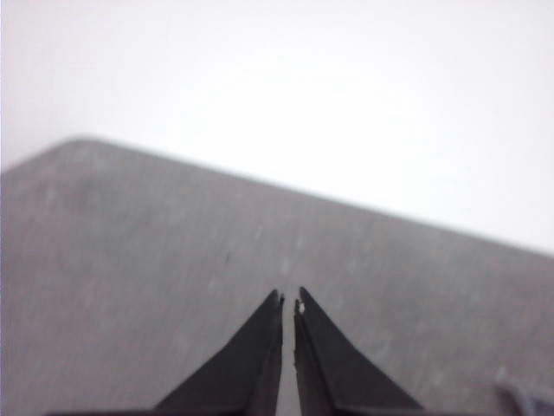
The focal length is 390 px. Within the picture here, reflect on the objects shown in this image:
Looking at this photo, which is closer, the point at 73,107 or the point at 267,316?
the point at 267,316

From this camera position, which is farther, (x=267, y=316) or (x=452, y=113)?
(x=452, y=113)

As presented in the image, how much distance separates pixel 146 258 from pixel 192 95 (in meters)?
0.35

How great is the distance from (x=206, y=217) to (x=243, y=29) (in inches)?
12.49

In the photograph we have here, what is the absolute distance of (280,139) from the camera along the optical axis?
73.3 cm

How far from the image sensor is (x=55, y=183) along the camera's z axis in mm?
572

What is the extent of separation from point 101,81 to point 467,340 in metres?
0.71

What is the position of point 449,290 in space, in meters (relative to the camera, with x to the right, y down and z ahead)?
(0.234, 0.121, 0.574)

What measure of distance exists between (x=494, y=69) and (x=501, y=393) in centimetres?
50.2

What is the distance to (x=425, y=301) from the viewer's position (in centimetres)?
53.2

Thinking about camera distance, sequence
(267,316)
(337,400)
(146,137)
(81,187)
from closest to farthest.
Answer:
(337,400) < (267,316) < (81,187) < (146,137)

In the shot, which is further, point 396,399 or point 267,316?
point 267,316

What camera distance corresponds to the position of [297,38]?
0.65 m

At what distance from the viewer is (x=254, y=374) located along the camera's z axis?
7.8 cm

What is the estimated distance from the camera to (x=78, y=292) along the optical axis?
39.5 centimetres

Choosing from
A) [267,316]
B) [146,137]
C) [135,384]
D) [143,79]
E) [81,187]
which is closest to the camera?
[267,316]

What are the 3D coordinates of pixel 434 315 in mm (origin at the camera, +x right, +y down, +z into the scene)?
(187, 139, 507)

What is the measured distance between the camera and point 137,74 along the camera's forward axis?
0.69 m

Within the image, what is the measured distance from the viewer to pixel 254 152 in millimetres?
747

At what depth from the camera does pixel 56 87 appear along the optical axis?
0.71 meters

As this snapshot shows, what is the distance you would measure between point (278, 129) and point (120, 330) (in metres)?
0.46

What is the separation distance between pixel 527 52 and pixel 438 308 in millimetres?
446

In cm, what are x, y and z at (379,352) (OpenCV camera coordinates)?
(9.8, 15.6, 42.4)
